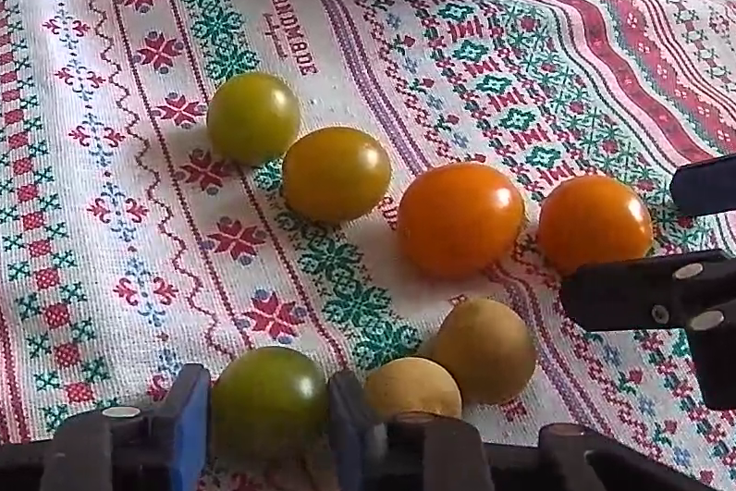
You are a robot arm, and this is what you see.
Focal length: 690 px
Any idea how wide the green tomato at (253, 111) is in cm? For the green tomato at (253, 111), the width is 2.8 cm.
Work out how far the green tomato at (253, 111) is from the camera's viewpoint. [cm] The range from the camera to the green tomato at (253, 111) is 20.4 cm.
